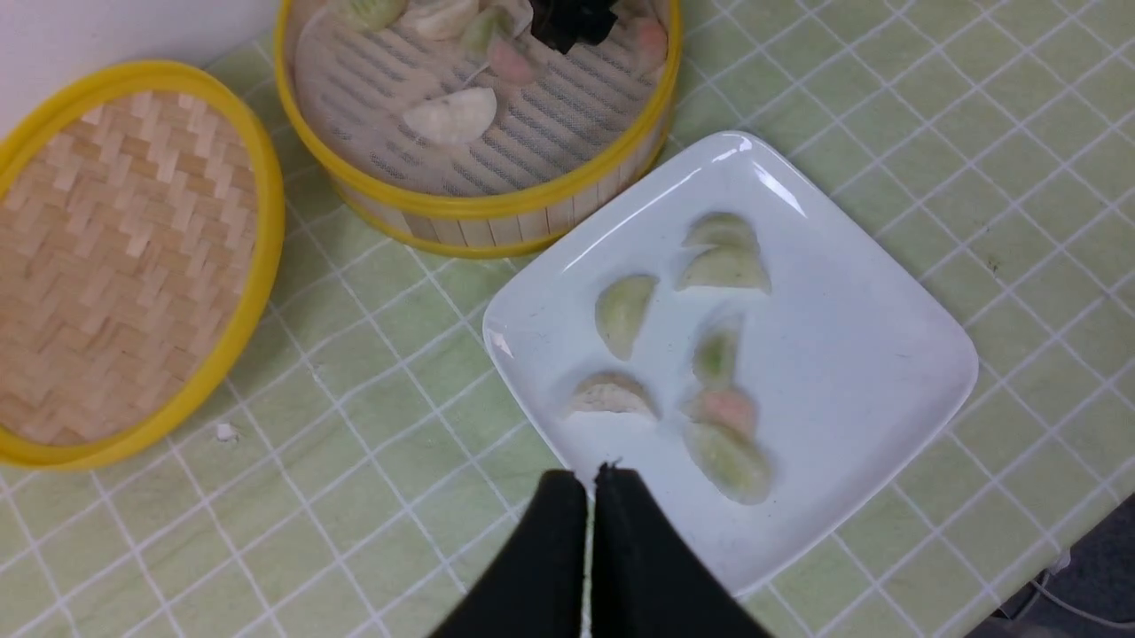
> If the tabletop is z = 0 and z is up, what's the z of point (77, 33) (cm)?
6.8
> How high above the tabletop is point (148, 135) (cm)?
3.8
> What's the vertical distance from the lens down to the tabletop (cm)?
48.0
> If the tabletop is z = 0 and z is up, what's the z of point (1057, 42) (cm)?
0.0
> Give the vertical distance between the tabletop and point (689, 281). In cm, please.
1.6
